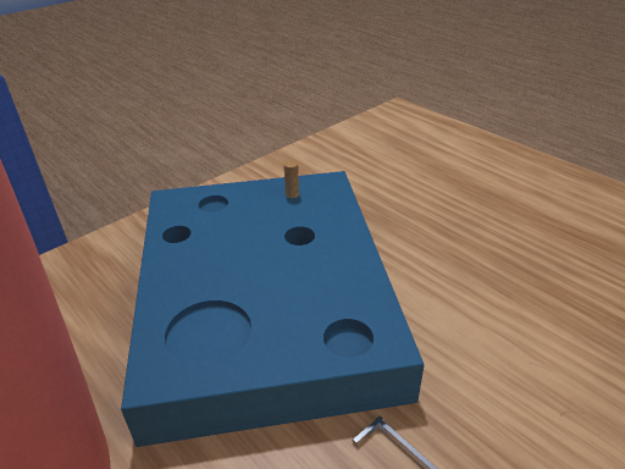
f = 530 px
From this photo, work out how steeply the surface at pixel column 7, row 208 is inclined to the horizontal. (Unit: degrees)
89 degrees
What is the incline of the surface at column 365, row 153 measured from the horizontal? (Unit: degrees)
0 degrees
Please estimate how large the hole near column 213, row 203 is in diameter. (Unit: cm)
2.2 cm
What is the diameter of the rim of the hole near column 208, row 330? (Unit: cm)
4.7 cm
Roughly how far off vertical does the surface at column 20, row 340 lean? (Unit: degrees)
2 degrees
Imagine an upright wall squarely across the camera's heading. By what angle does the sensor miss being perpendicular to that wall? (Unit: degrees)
52 degrees
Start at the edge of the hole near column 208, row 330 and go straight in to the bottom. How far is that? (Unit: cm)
0.5 cm
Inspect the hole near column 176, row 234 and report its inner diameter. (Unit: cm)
1.9 cm
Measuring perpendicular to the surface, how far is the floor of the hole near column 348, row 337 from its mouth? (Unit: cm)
0.8 cm
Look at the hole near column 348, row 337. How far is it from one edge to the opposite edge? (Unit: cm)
2.7 cm
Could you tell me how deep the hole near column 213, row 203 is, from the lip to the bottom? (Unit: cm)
0.5 cm
